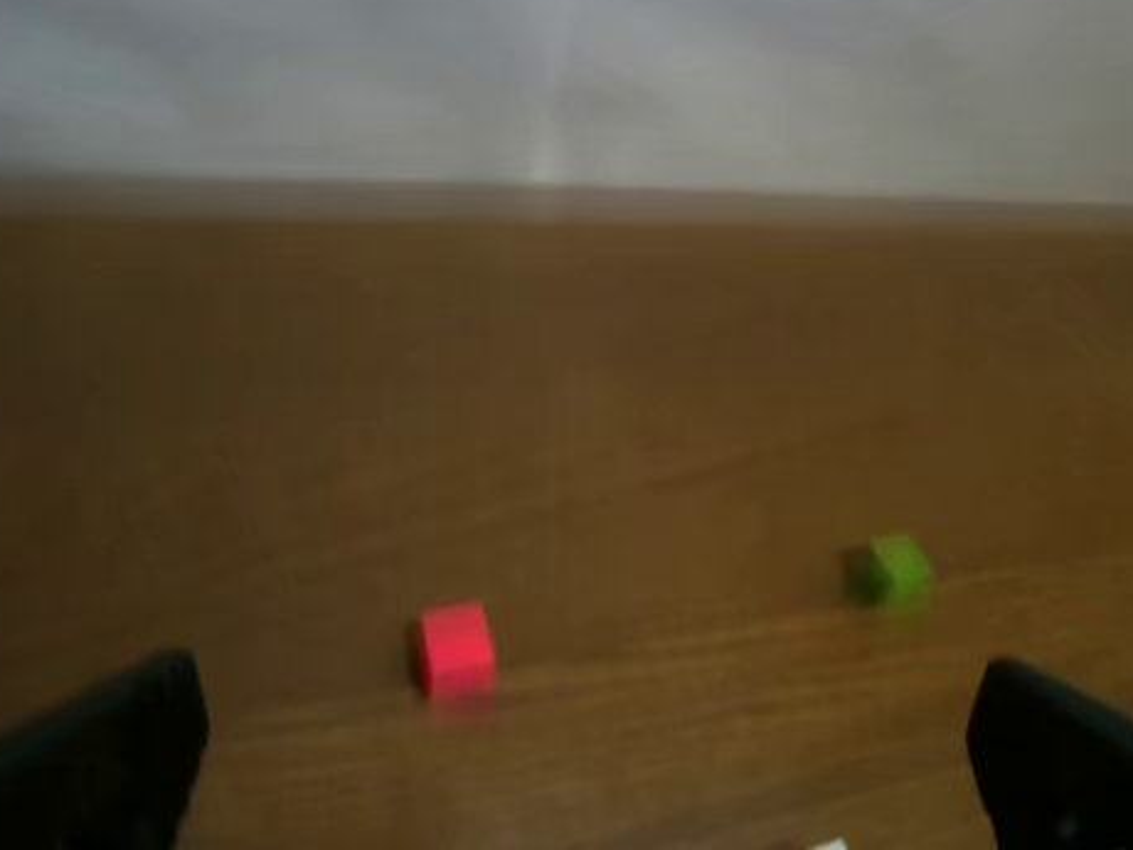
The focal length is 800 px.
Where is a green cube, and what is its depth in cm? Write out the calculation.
Position in the image: (892, 570)
Edge pixels: (848, 570), (932, 570)
Size in the image = 932 - 848 = 84 px
Real size ~ 4.2 cm
Depth = focal length * real size / size in the image = 800 * 4.2 / 84 = 40.0 cm
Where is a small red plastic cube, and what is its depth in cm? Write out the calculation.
Position in the image: (454, 629)
Edge pixels: (452, 607), (463, 695)
Size in the image = sqrt((463 - 452)**2 + (695 - 607)**2) = 89 px
Real size ~ 3.6 cm
Depth = focal length * real size / size in the image = 800 * 3.6 / 89 = 32.4 cm
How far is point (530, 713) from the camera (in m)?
0.338
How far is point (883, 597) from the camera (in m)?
0.415
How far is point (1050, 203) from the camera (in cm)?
83.3
